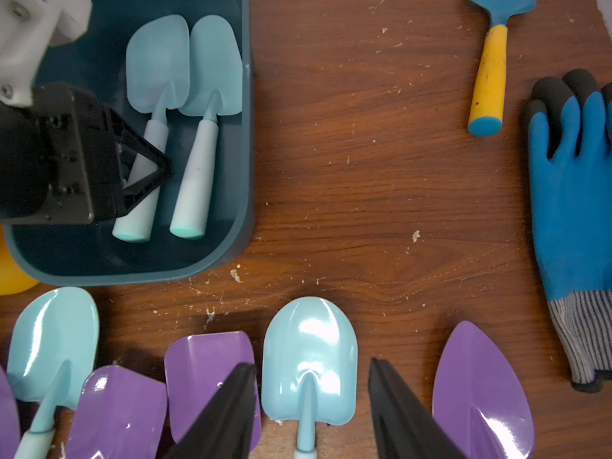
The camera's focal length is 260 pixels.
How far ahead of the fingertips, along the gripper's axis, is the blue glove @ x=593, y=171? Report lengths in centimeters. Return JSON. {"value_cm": 16.3}
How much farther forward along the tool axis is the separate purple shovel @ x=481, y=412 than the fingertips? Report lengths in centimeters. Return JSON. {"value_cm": 5.8}
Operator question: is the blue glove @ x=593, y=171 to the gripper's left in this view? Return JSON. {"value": false}
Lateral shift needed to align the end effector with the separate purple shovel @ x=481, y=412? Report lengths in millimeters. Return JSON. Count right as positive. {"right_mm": 133}
